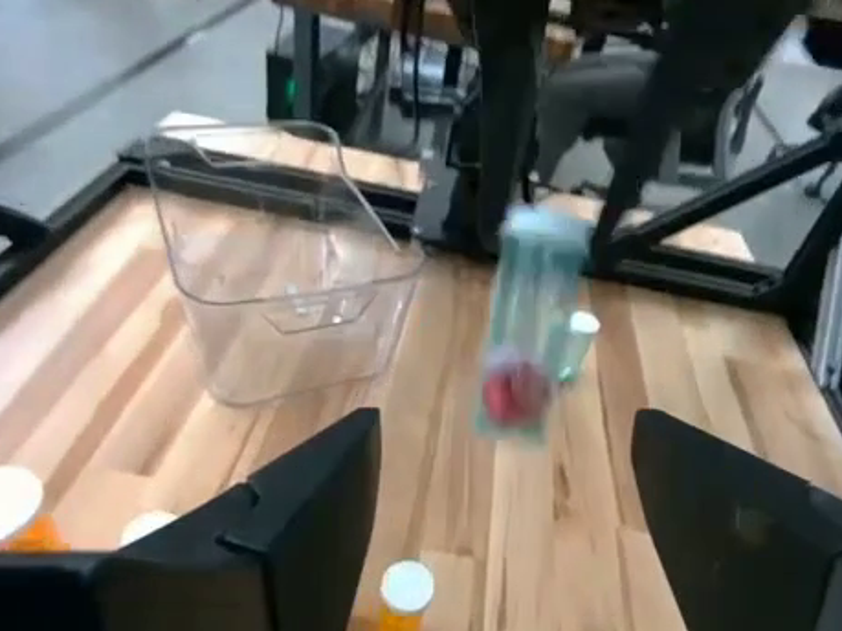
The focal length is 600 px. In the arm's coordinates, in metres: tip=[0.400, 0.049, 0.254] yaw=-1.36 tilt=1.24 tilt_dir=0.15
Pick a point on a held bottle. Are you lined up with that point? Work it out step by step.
Held bottle: at (520, 349)
Where the gripper would land if it went straight down: below the picture
Error right in the picture ≈ 0.011 m
Error up in the picture ≈ 0.060 m
Picture right, in the arm's axes = (cos(yaw), sin(yaw)) = (cos(-1.36), sin(-1.36)) = (0.209, -0.978)
Picture up, in the arm's axes = (-sin(yaw), cos(yaw)) = (0.978, 0.209)
Move = error right × picture right + error up × picture up = 0.011 × (0.209, -0.978) + 0.060 × (0.978, 0.209) = (0.061, 0.002) m
Target = tip + move = (0.400, 0.049) + (0.061, 0.002) = (0.461, 0.051) m
Distance to move = √(0.061² + 0.002²) = 0.061 m
Lined up (within 0.02 m)? 0.061 ≥ 0.02, so no
